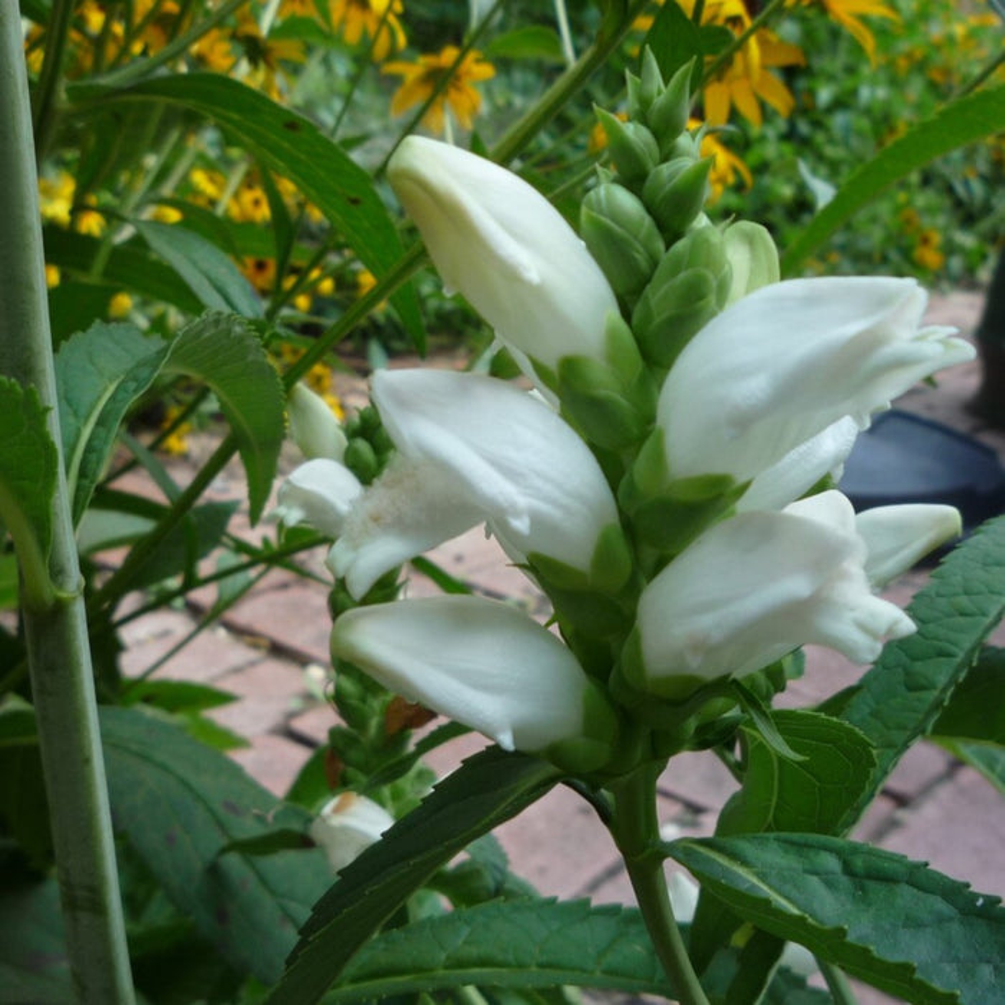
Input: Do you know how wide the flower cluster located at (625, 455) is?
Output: 6 cm
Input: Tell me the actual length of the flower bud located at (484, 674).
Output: 3 cm
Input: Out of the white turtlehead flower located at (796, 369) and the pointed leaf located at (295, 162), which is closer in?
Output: the white turtlehead flower
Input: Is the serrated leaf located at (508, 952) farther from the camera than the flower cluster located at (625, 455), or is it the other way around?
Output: the serrated leaf
